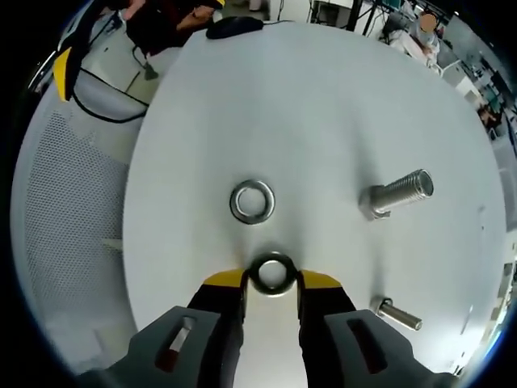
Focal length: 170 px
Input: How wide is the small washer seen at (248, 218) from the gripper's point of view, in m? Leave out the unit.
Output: 0.036
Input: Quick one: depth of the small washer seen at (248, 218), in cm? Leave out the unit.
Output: 13.0
